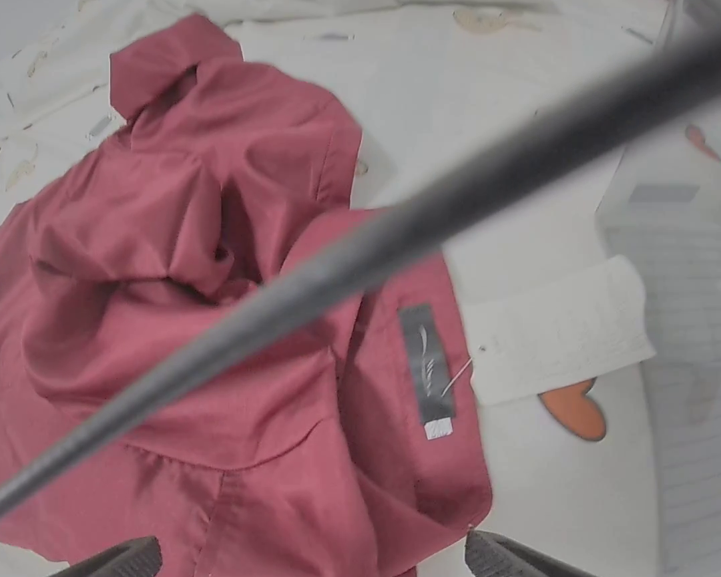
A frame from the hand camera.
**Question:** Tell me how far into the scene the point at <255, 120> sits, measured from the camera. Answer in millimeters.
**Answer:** 247

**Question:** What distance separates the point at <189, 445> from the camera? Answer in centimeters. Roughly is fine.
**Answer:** 13

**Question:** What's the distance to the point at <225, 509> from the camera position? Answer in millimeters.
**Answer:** 114

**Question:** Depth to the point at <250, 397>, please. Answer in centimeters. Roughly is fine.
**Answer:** 13

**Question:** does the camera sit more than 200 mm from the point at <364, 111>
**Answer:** yes

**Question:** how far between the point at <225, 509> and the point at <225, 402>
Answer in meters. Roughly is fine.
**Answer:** 0.05

